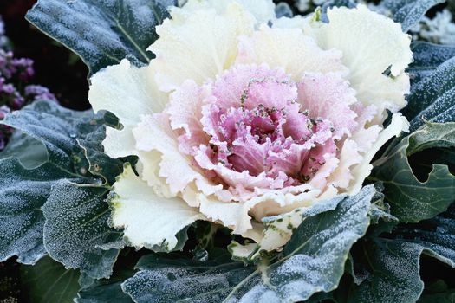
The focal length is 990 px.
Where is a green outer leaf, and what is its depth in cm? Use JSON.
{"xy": [81, 228], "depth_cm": 70.2}
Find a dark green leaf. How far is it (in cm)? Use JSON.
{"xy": [406, 182], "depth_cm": 66.6}
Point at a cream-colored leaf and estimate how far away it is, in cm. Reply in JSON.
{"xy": [369, 54], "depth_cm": 70.6}
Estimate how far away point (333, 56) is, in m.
0.699
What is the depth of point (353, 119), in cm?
67.5
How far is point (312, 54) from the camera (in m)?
0.704
